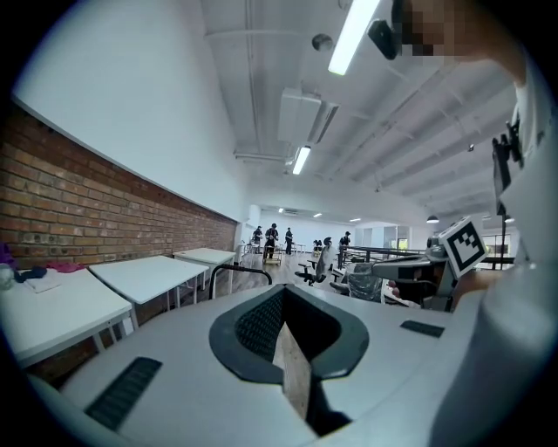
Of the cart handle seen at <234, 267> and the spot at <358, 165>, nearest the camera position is the cart handle seen at <234, 267>.
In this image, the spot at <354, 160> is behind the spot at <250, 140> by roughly forty-six centimetres.
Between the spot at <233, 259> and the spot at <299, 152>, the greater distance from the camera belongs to the spot at <299, 152>.
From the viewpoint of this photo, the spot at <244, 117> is one hundred ninety-seven centimetres away.
